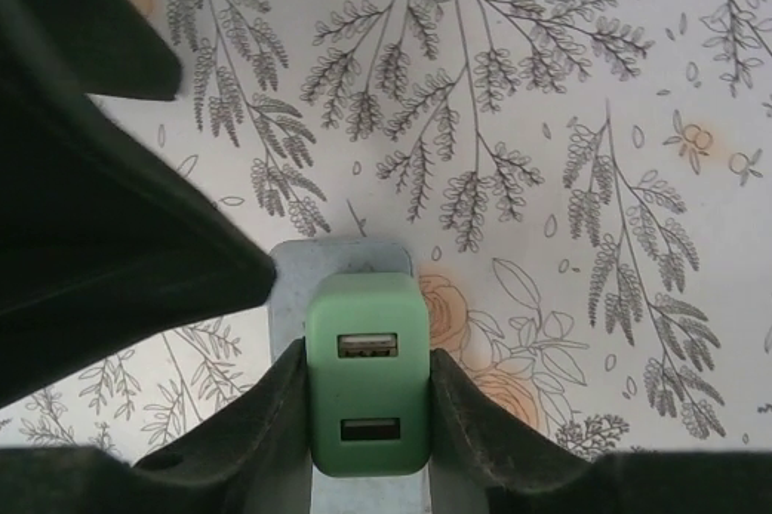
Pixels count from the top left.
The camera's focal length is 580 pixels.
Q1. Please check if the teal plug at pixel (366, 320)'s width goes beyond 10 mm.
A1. Yes.

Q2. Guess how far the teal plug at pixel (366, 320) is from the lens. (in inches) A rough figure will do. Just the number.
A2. 5

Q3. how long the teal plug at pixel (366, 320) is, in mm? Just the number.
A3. 44

